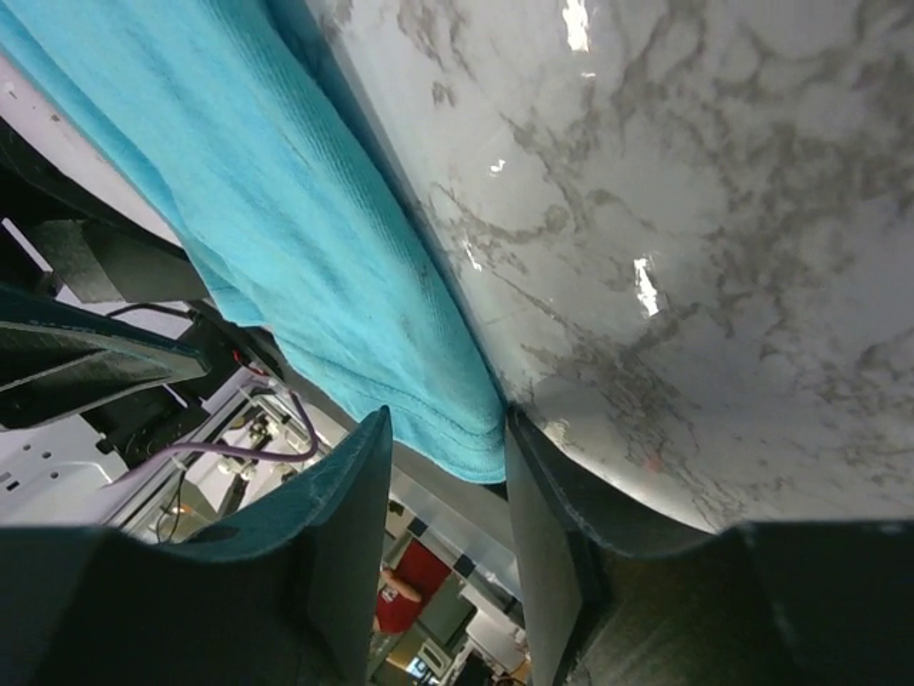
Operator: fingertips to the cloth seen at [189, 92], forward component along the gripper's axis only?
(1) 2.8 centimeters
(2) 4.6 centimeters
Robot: (1) 2.8 centimeters
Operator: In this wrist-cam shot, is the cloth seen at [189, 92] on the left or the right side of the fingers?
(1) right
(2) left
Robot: (2) left
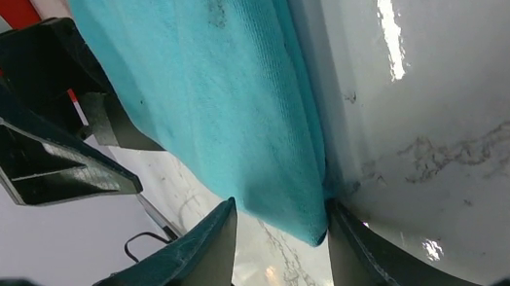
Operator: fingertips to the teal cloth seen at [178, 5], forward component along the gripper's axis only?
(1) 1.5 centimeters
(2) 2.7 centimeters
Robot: (2) 2.7 centimeters
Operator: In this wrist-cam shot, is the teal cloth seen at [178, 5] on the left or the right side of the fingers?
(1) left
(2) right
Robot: (1) left
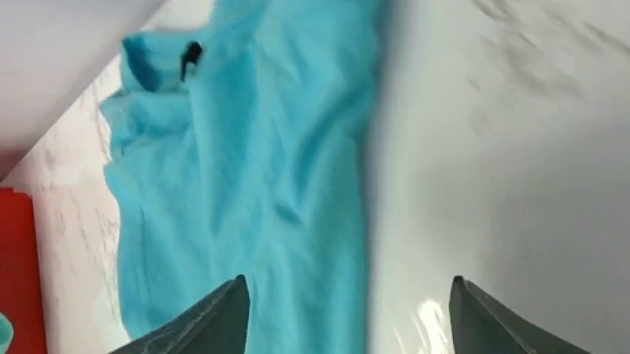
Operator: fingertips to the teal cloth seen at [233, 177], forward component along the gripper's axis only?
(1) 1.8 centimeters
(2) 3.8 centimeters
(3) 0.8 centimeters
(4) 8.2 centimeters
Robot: (4) 8.2 centimeters
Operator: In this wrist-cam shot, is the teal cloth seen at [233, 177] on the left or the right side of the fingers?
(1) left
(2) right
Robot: (1) left
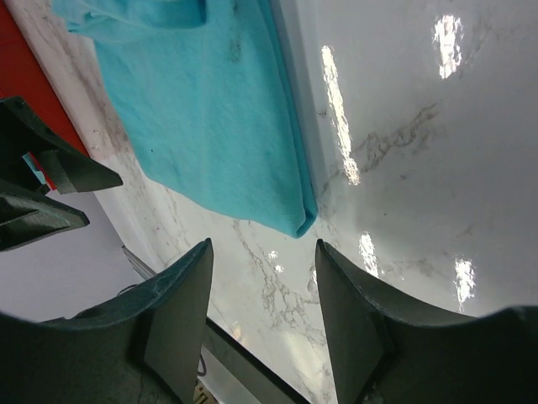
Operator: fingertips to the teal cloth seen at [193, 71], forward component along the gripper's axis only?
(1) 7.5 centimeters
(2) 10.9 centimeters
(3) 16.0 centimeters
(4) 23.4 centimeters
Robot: (1) 7.5 centimeters
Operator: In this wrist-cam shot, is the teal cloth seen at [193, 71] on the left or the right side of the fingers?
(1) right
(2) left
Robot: (2) left
